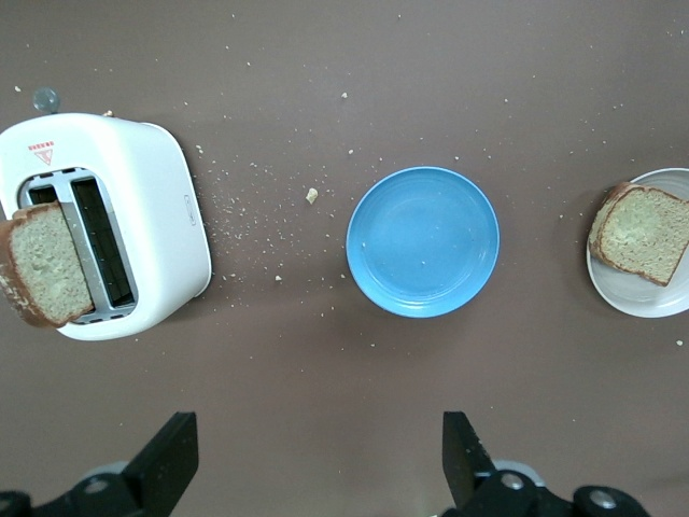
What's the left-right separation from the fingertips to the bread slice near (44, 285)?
255 mm left.

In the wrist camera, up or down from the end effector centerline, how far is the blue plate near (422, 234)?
66 mm up.

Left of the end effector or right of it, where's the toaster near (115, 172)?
Left.

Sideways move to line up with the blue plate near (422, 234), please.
108 mm right.

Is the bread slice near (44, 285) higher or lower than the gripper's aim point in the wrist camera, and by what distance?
25 mm up.

